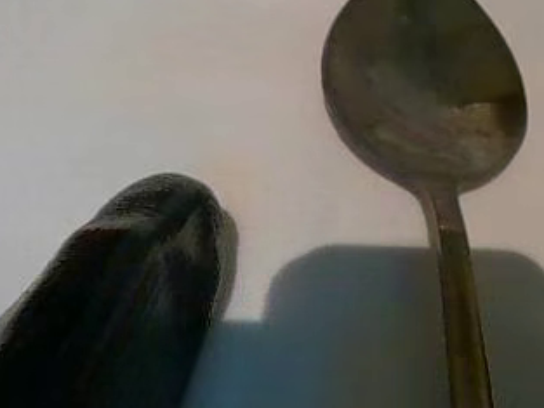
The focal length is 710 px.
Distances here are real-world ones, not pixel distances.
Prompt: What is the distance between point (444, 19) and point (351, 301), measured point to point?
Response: About 6.9 centimeters

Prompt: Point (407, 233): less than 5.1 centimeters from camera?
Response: No

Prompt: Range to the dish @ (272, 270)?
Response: Not in view

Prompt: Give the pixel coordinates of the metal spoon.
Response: (428, 92)

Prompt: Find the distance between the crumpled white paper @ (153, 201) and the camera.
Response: Crumpled white paper not visible

